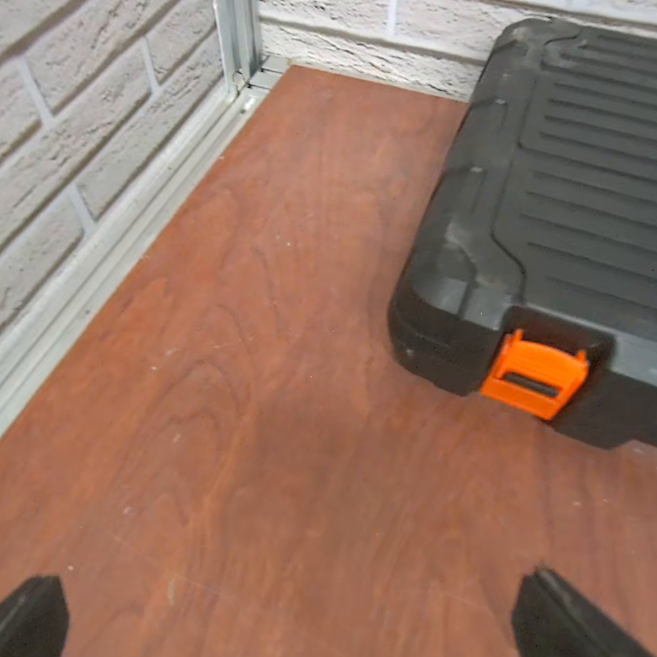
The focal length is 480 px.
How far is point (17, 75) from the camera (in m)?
0.291
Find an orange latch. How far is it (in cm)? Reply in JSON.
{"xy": [535, 379], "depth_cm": 21.5}
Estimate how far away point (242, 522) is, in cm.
24.0
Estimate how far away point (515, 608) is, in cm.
9.3
